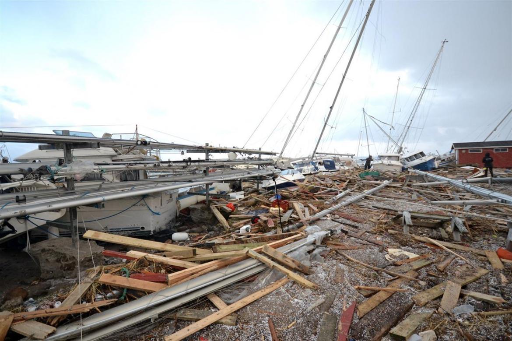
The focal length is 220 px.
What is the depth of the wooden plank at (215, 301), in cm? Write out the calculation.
Edges: (209, 294), (223, 308)
Physical size ≈ 34.6 cm
Size in the image = √((223 - 209)² + (308 - 294)²) = 20 px
Distance from the camera = focal length × physical size / size in the image = 220 × 34.6 / 20 = 380.6 cm
